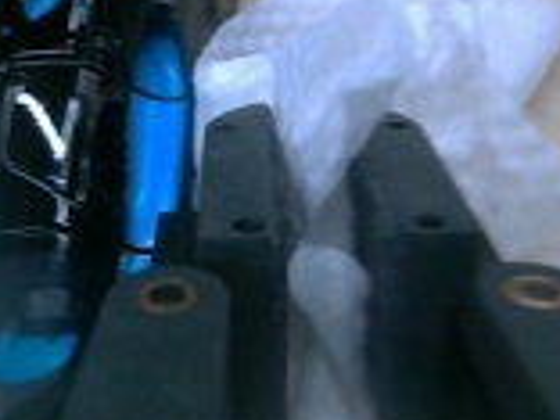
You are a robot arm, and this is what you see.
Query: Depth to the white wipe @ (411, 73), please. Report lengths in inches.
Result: 3.9 inches from the camera.
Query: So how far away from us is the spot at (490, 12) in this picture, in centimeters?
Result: About 10.6 centimeters from the camera.
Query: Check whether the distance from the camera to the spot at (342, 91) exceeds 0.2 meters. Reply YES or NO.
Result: NO
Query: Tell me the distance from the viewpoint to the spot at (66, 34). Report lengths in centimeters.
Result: Depth: 11.4 centimeters.
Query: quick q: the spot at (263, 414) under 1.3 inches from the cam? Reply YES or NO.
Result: NO
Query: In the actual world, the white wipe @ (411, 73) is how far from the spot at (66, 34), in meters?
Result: Around 0.052 meters.
